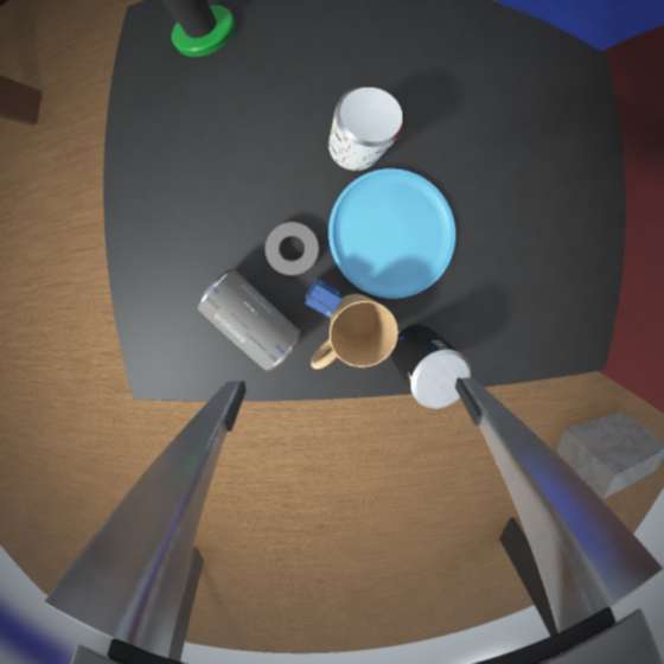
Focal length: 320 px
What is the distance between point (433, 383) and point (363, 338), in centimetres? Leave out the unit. 12.4
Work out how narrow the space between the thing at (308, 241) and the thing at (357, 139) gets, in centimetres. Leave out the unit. 9.0
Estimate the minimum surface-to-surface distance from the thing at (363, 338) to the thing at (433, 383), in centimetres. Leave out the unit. 2.4
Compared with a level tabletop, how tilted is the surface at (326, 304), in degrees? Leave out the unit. 0
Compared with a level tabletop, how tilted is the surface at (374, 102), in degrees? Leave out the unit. 0
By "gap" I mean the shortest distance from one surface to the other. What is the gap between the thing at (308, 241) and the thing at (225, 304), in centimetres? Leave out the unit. 3.5
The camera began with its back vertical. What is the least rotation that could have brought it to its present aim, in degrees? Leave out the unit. 72
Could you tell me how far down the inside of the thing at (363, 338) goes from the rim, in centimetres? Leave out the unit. 7.6
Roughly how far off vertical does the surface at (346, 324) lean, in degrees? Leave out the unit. 90
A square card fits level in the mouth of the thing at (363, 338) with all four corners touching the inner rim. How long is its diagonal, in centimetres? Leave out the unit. 7.4
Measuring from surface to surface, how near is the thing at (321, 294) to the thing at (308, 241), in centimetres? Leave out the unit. 1.6
